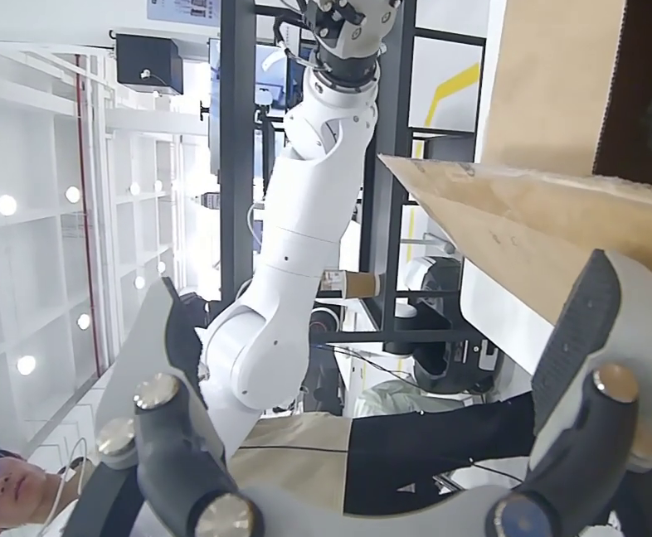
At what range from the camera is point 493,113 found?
11.08 inches

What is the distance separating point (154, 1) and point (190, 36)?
0.327 meters

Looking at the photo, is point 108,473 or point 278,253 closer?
point 108,473

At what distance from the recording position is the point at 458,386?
151.8cm

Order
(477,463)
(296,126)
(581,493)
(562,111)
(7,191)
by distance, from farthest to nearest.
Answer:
(7,191)
(477,463)
(296,126)
(562,111)
(581,493)

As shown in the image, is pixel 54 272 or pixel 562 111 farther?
pixel 54 272

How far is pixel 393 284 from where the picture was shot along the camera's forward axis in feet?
2.803

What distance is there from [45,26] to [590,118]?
4.095 meters

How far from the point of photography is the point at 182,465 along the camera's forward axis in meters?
0.073

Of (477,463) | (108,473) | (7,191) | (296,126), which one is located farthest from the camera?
(7,191)

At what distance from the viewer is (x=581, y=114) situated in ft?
0.618

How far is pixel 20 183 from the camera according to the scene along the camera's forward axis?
419.7 cm

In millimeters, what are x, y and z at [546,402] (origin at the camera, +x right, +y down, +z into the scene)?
(45, 29, 79)

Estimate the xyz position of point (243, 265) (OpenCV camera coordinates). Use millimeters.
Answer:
(-179, 1, 913)

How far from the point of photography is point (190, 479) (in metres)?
0.071

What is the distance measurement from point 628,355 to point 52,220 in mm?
5424

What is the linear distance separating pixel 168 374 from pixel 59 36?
13.342 feet

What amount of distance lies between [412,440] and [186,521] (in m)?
1.167

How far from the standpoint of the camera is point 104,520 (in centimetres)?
7.9

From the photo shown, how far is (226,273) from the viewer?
842 millimetres

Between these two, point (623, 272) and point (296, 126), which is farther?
point (296, 126)

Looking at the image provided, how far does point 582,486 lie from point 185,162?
5.807m

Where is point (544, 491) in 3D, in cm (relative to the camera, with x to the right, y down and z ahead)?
(3.5, 3.6, 6.2)
